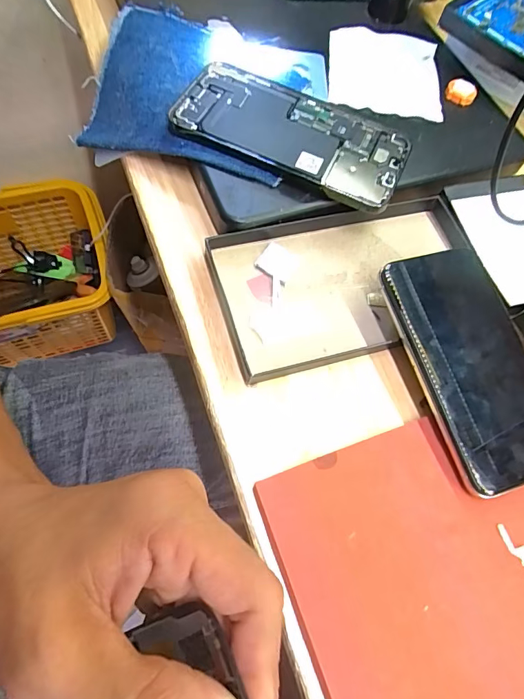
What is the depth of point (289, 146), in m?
0.287
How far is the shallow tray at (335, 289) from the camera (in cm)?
28.0
